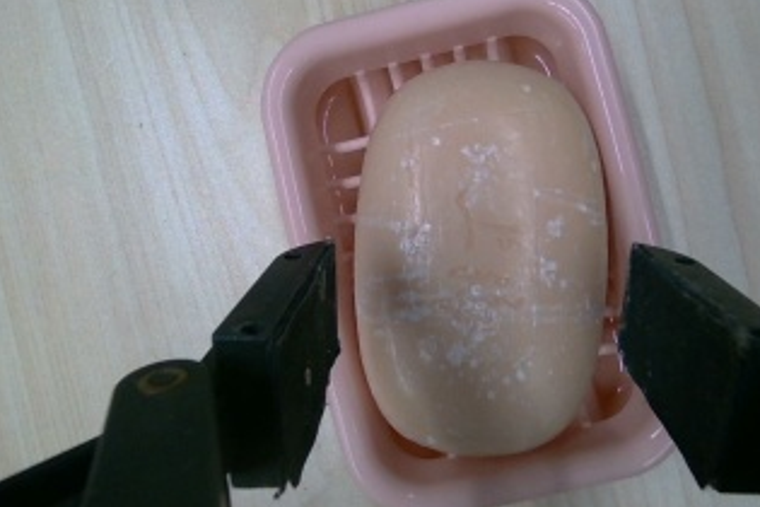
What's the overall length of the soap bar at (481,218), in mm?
89
